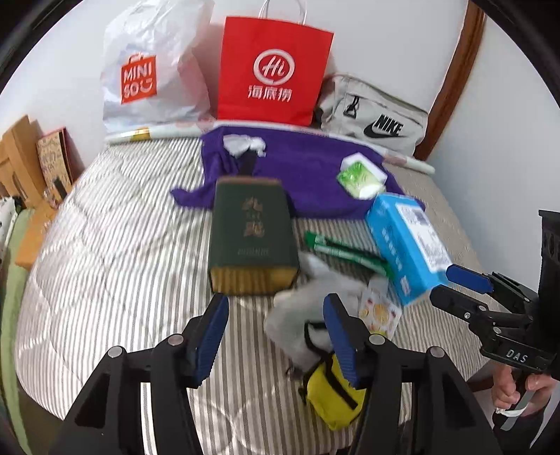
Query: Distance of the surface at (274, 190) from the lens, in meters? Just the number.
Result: 0.236
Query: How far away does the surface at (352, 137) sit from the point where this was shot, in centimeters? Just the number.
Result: 48.5
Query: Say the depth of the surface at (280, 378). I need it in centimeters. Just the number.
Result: 16.6
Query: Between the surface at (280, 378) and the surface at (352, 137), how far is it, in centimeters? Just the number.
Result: 51.8
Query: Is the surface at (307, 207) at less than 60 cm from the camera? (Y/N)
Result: Y
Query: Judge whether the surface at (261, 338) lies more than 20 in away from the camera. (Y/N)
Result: N
